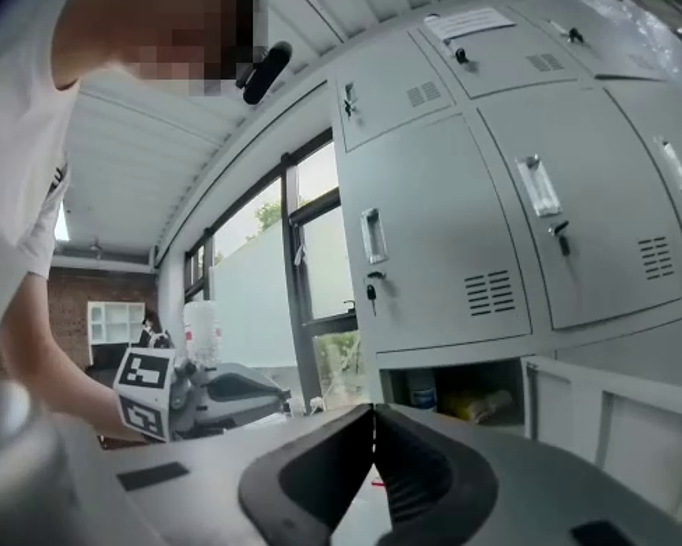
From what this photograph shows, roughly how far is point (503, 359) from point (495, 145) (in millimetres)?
344

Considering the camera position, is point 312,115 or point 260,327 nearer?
point 312,115

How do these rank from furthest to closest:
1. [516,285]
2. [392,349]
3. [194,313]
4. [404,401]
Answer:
[194,313] > [404,401] > [392,349] > [516,285]

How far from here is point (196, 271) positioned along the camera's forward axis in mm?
3036

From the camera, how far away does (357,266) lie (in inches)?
15.79

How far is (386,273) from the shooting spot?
36.2cm

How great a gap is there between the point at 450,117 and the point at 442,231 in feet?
0.758

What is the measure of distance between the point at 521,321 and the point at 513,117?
1.137ft

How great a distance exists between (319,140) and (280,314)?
1433 mm

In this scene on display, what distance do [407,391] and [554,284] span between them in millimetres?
367

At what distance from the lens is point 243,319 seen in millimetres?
2012

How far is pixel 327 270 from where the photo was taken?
1398 mm

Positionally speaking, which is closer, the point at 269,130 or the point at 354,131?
the point at 354,131

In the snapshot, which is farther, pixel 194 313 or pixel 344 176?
pixel 194 313

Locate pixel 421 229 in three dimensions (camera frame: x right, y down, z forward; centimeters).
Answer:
(13.1, -7.4, 33.2)

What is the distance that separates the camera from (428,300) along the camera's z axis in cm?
31.0

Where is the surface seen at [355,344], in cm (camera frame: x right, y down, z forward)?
(8.0, 42.3, 120.9)

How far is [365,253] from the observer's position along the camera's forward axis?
393mm

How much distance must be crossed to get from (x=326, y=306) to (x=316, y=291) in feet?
0.440

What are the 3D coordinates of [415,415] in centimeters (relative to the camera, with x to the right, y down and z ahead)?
(3.3, 6.6, 8.1)

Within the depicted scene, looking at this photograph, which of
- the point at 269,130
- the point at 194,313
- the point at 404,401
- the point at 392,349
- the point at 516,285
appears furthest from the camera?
the point at 269,130

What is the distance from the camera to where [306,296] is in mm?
1470

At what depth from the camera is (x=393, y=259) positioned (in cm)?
35.7
